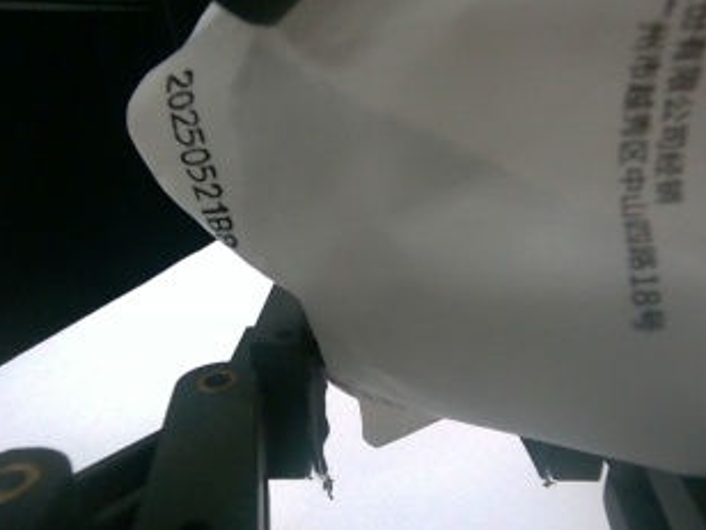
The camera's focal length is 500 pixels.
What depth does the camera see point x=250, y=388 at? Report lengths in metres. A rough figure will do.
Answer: Its depth is about 0.07 metres.
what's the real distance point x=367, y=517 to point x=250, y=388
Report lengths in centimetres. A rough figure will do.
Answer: Just about 16 centimetres.
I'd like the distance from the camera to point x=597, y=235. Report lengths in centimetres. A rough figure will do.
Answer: Somewhere near 5 centimetres.
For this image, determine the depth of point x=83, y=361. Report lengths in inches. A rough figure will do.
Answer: It's about 15 inches away.
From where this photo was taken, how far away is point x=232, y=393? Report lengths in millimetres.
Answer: Depth: 73 millimetres.
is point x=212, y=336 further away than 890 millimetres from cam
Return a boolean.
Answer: false
